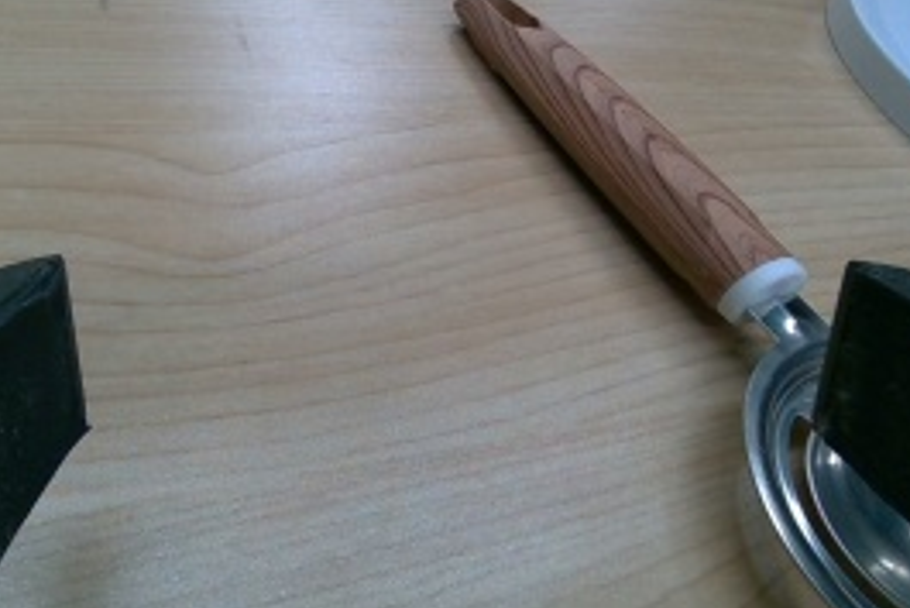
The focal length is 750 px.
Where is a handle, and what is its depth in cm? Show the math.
Pixel: (667, 194)
Edges: (594, 179), (655, 119)
Size in the image = √((655 − 594)² + (179 − 119)²) = 86 px
True size ≈ 2.0 cm
Distance = focal length × true size ÷ size in the image = 750 × 2.0 ÷ 86 = 17.4 cm
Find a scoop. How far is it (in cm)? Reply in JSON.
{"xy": [887, 582], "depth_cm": 9.8}
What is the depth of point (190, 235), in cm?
15.2
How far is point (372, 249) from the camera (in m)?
0.159
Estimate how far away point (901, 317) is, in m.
0.084
